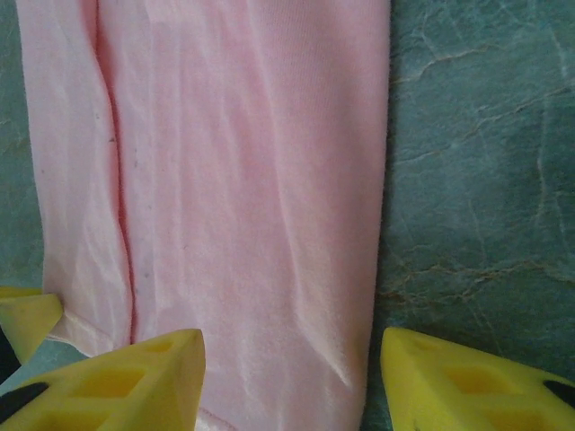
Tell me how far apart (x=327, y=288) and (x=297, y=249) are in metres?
0.015

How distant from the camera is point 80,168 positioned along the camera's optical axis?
0.193 m

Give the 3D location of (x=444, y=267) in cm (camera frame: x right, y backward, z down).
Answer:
(3.9, -8.9, 1.4)

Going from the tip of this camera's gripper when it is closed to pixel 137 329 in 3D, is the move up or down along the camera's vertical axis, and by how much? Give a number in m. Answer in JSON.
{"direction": "down", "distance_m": 0.025}

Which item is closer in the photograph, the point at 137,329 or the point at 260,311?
the point at 260,311

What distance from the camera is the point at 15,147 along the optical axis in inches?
10.31

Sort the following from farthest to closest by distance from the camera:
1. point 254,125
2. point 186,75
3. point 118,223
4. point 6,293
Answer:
1. point 6,293
2. point 118,223
3. point 186,75
4. point 254,125

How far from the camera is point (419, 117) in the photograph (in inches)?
3.46

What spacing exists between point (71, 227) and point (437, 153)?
0.683 ft

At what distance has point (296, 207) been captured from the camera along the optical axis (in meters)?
0.103

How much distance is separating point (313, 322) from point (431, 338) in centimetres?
3.8

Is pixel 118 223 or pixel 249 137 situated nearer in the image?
pixel 249 137

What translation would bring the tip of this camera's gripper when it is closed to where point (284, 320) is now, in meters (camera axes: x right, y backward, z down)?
(-0.003, -0.026, 0.001)

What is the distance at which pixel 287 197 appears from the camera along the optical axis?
10.5cm

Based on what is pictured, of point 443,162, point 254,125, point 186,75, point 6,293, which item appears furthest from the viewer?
point 6,293

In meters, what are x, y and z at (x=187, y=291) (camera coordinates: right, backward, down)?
(-0.044, -0.149, 0.034)

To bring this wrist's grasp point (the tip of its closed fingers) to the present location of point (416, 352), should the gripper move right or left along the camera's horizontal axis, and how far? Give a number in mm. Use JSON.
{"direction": "right", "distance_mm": 27}

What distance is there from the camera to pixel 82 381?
0.214 ft

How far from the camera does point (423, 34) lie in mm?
85

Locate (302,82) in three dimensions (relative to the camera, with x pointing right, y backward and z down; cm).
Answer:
(0.3, -9.6, -3.6)

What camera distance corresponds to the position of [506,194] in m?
0.079

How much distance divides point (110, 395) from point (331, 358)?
0.061 meters

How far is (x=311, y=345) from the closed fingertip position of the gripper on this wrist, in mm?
21

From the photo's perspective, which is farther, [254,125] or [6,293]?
[6,293]

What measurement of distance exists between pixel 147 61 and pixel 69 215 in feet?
0.370

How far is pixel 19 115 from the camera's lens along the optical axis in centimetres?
24.9

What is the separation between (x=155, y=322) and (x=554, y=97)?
0.170 m
